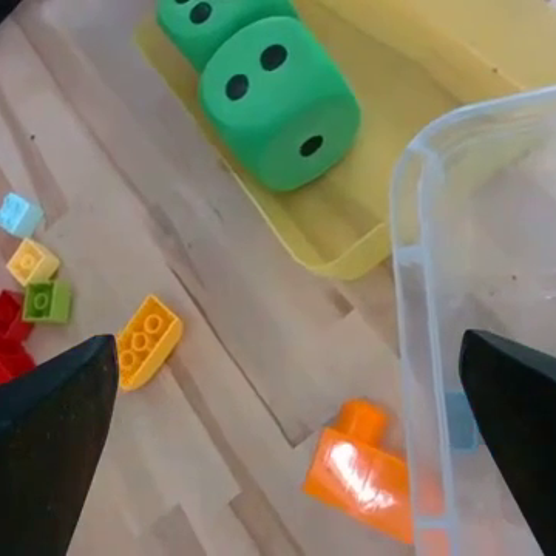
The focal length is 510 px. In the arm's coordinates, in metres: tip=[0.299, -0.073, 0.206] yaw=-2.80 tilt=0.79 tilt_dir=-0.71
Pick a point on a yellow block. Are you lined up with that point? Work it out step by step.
Yellow block: pixel (152, 332)
Going straight down, the gripper lands at: (433, 406)
Gap right in the image ≈ -0.182 m
Gap up in the image ≈ 0.053 m
Image right, in the arm's axes = (cos(yaw), sin(yaw)) = (cos(-2.80), sin(-2.80)) = (-0.942, -0.335)
Image up, in the arm's axes = (-sin(yaw), cos(yaw)) = (0.335, -0.942)
Move = gap right · image right + gap up · image up = -0.182 · (-0.942, -0.335) + 0.053 · (0.335, -0.942) = (0.189, 0.011) m
Goal = tip + move = (0.299, -0.073) + (0.189, 0.011) = (0.488, -0.062) m
Length of the move = √(0.189² + 0.011²) = 0.189 m
Lined up (within 0.02 m)? 0.189 ≥ 0.02, so no
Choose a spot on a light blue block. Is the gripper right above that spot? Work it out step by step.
Light blue block: pixel (20, 213)
Going straight down, the gripper lands at: (433, 406)
Gap right in the image ≈ -0.326 m
Gap up in the image ≈ 0.169 m
Image right, in the arm's axes = (cos(yaw), sin(yaw)) = (cos(-2.80), sin(-2.80)) = (-0.942, -0.335)
Image up, in the arm's axes = (-sin(yaw), cos(yaw)) = (0.335, -0.942)
Move = gap right · image right + gap up · image up = -0.326 · (-0.942, -0.335) + 0.169 · (0.335, -0.942) = (0.364, -0.050) m
Goal = tip + move = (0.299, -0.073) + (0.364, -0.050) = (0.663, -0.123) m
Length of the move = √(0.364² + (-0.050)²) = 0.367 m
Lined up (within 0.02 m)? 0.367 ≥ 0.02, so no
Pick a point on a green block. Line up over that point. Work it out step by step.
Green block: pixel (278, 99)
Going straight down, the gripper lands at: (433, 406)
Gap right in the image ≈ -0.057 m
Gap up in the image ≈ 0.168 m
Image right, in the arm's axes = (cos(yaw), sin(yaw)) = (cos(-2.80), sin(-2.80)) = (-0.942, -0.335)
Image up, in the arm's axes = (-sin(yaw), cos(yaw)) = (0.335, -0.942)
Move = gap right · image right + gap up · image up = -0.057 · (-0.942, -0.335) + 0.168 · (0.335, -0.942) = (0.110, -0.139) m
Goal = tip + move = (0.299, -0.073) + (0.110, -0.139) = (0.409, -0.212) m
Length of the move = √(0.110² + (-0.139)²) = 0.177 m
Already lined up (within 0.02 m)? 0.177 ≥ 0.02, so no
